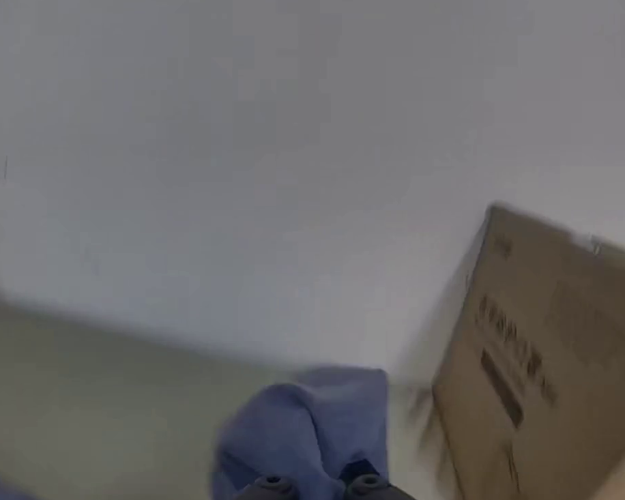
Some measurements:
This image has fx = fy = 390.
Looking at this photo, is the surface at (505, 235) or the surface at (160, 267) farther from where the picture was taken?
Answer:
the surface at (160, 267)
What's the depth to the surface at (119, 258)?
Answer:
0.893 m
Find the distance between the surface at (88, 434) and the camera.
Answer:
0.542 m
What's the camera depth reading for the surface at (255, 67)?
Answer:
0.767 m
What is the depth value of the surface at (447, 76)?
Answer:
0.747 m
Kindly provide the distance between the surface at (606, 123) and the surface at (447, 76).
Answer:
0.420 m
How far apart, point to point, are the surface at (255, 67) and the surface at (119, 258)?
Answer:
0.553 m
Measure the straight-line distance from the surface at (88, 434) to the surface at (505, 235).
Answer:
0.882 m
